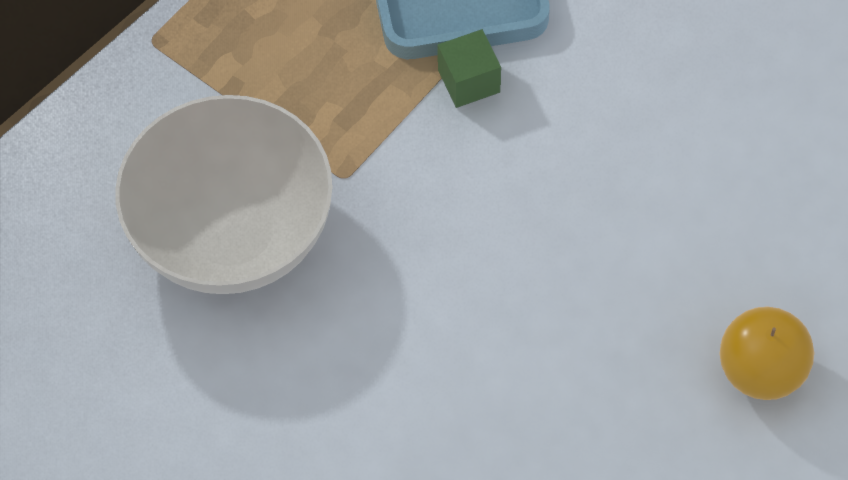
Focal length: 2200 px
Give me the direct distance from the spot at (x=173, y=118) to the cube at (x=469, y=68). I need it in m. A rough figure will do. Reply in plain English. Answer: The real-world distance between the spot at (x=173, y=118) and the cube at (x=469, y=68) is approximately 0.2 metres.
How far is the cube at (x=469, y=68) from where the picture was taken (m)? A rough figure will do. Reply in plain English. Answer: The camera sees the cube at (x=469, y=68) at a depth of 1.7 metres.
distance from camera to the bowl at (x=224, y=193) (m)? A rough figure will do. Reply in plain English. Answer: The z-distance from the camera to the bowl at (x=224, y=193) is 1.7 metres.
Estimate the distance between the camera and the spot at (x=750, y=379). I need it in m. A rough figure will do. Reply in plain English. Answer: The range from the camera to the spot at (x=750, y=379) is 1.6 metres.
distance from camera to the spot at (x=648, y=247) (m)? A rough figure will do. Reply in plain English. Answer: The distance from the camera to the spot at (x=648, y=247) is 1.7 metres.
Find the distance between the spot at (x=23, y=264) and the camera. I need it in m. A rough figure will do. Reply in plain English. Answer: From the lens, the spot at (x=23, y=264) is about 1.7 metres away.
